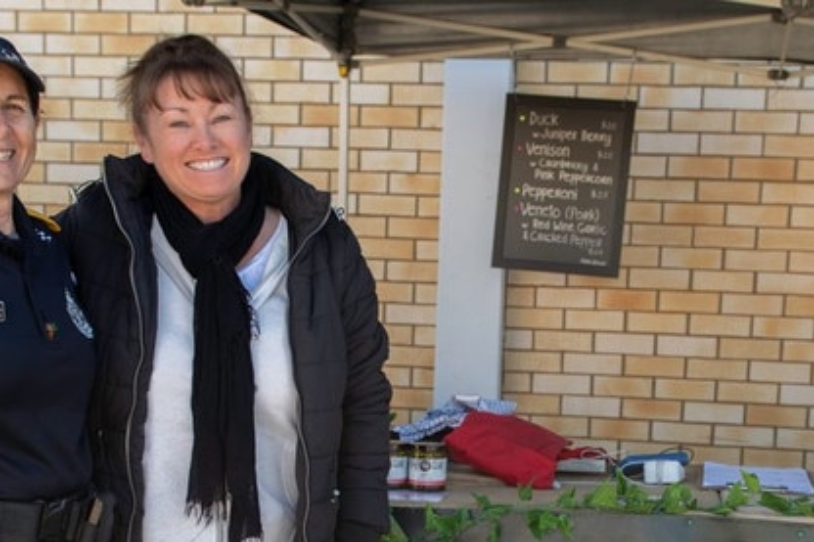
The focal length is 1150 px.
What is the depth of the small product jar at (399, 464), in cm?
316.0
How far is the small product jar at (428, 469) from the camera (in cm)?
311.1
